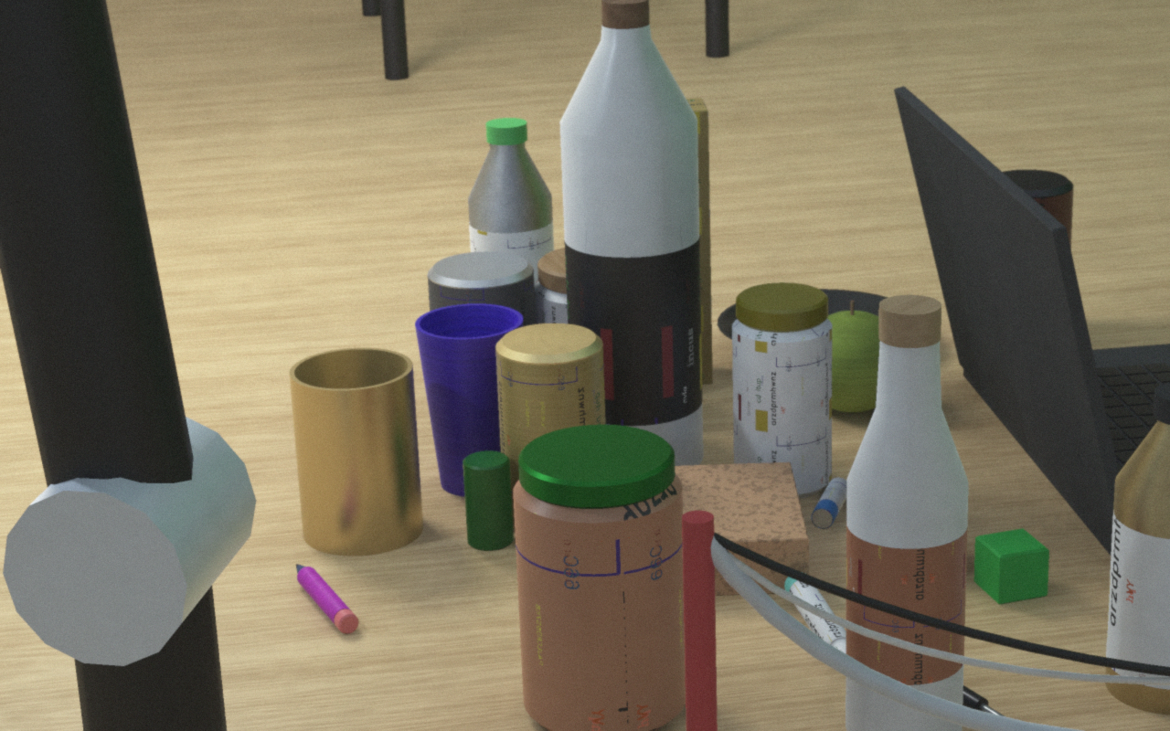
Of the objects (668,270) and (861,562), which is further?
(668,270)

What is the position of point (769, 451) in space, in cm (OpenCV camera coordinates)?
(11.7, 5.5, 143.7)

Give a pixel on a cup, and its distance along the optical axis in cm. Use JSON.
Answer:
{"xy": [462, 382], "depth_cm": 144.0}

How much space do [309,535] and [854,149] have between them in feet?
3.310

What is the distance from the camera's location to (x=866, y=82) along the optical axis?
8.282 feet

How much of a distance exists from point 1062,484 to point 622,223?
32.3cm

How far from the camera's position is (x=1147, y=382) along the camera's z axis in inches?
62.68

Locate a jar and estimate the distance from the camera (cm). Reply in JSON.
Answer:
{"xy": [600, 579], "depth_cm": 113.3}

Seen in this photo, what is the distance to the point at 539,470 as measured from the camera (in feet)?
3.727

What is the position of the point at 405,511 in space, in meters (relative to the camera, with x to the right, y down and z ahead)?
(-0.111, 0.090, 1.402)

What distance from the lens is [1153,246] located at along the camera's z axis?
1928 millimetres

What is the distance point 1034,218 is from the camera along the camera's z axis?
1.285 m

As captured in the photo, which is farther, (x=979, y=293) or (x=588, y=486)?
(x=979, y=293)

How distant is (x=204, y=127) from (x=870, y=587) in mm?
1468

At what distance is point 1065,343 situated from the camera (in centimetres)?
130.4

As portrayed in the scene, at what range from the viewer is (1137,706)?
3.886 feet

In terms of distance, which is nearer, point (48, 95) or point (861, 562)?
point (48, 95)

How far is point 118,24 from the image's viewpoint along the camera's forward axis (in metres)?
2.979

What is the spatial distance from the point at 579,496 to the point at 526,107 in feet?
4.574
